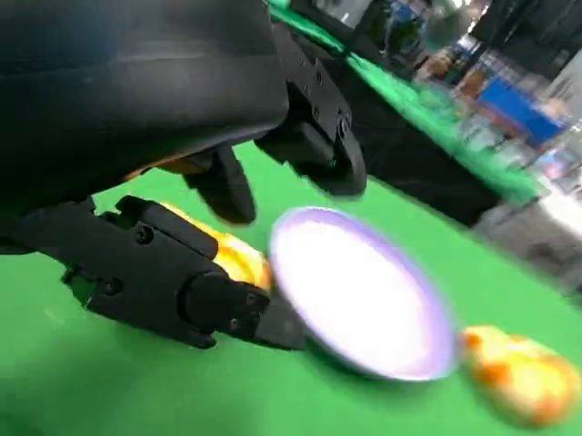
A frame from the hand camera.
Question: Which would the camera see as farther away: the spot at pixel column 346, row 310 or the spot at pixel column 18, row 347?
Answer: the spot at pixel column 346, row 310

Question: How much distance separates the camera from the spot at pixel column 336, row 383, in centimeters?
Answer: 26cm

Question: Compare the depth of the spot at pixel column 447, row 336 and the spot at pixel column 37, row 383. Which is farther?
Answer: the spot at pixel column 447, row 336

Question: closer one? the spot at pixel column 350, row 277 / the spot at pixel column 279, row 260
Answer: the spot at pixel column 279, row 260

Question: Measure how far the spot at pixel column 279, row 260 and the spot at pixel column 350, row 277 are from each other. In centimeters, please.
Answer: 9cm

